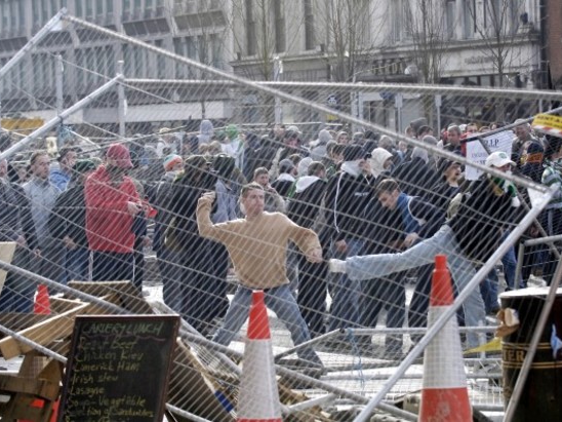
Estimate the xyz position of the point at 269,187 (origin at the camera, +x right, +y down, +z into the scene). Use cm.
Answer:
(-8, -17, 1720)

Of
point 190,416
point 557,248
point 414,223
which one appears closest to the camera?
point 190,416

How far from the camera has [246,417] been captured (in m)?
12.0

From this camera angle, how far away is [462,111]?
594 inches

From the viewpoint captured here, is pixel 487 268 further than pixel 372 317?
No

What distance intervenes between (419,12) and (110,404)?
209ft

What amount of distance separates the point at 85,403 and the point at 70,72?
160 inches

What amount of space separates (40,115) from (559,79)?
201 feet

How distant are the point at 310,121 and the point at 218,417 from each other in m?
1.82

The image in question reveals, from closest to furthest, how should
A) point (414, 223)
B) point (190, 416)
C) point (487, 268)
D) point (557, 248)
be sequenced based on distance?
point (487, 268), point (190, 416), point (414, 223), point (557, 248)

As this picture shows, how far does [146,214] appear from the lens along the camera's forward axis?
17.8 meters

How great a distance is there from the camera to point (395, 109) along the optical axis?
15.6 metres

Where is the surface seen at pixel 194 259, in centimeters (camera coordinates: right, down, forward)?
(-65, 36, 1794)

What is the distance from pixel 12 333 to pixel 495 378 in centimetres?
348

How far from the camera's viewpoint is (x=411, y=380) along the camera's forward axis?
628 inches

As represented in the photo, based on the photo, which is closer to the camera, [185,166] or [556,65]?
[185,166]

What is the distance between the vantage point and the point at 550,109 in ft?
59.5

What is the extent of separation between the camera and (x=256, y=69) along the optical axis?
79551mm

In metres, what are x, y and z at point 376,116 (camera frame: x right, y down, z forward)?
(0.59, -0.58, 14.86)

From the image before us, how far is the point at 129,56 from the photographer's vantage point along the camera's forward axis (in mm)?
16671

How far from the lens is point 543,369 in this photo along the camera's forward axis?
12.8 m

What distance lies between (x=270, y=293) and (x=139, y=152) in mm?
2113
